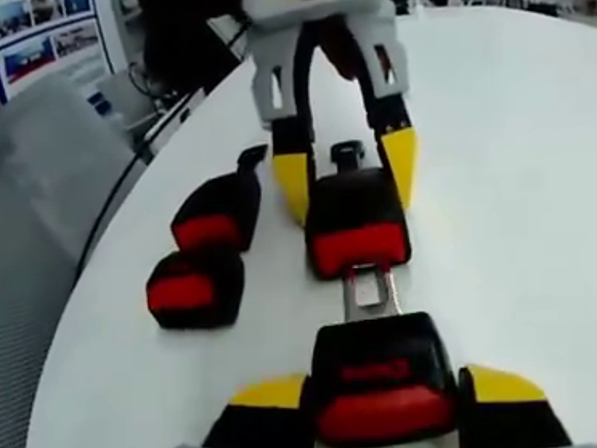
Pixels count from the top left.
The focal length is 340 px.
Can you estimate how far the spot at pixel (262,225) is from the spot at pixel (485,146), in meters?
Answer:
0.184 m
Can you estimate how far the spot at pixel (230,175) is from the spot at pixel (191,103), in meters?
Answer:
0.763 m
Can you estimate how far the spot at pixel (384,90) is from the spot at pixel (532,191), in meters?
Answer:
0.117 m
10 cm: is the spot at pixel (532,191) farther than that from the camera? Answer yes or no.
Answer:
Yes
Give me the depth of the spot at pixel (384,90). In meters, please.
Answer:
0.182 m
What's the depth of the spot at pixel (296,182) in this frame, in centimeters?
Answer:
19.7 cm
